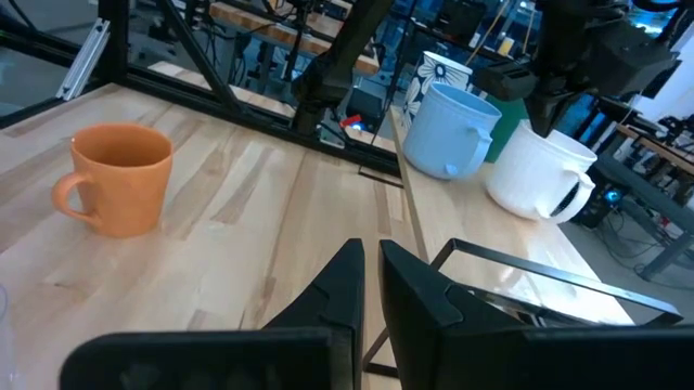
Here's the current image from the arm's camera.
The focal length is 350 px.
Q1. Longest visible extent of the faceted orange mug at <121, 151>, in cm? A rough figure will do. Use a full sentence.
A1. The object referred to as the faceted orange mug at <121, 151> is roughly 12 cm long.

Q2. How much distance separates the camera from the faceted orange mug at <121, 151>, in cm? A rough figure will do. Use a full sentence.
A2. The camera is separated from the faceted orange mug at <121, 151> by 37 cm.

